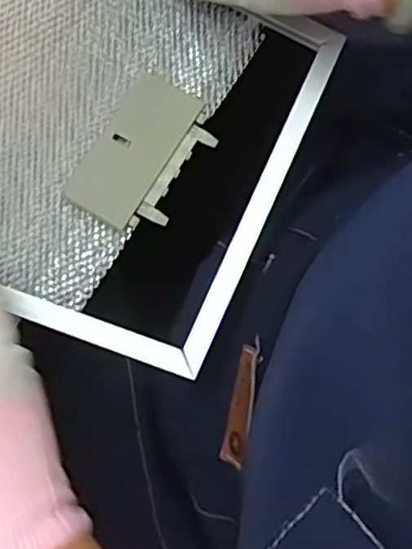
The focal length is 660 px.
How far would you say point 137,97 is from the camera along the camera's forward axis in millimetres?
359

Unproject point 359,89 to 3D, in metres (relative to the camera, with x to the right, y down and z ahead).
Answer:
(0.105, -0.126, 0.432)

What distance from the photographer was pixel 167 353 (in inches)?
13.06

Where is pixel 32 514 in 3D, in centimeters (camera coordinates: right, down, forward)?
(-6.2, 8.4, 24.9)

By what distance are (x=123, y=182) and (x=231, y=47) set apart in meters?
0.10

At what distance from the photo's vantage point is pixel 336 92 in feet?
1.43

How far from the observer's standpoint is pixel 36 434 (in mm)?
271

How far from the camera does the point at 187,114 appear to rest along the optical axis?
1.171 feet

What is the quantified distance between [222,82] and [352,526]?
0.850 feet

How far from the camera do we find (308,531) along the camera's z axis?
7.14 inches

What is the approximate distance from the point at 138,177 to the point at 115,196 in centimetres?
1.6

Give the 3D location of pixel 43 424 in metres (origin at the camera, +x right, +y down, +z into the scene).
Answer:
(-0.065, 0.059, 0.277)

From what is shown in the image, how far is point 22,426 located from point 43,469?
0.02m

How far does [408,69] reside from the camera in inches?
16.83

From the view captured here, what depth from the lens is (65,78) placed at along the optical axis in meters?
0.37

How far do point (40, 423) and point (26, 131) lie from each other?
0.17m

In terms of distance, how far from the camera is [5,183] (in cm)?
36.3

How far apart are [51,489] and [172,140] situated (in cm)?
18.6
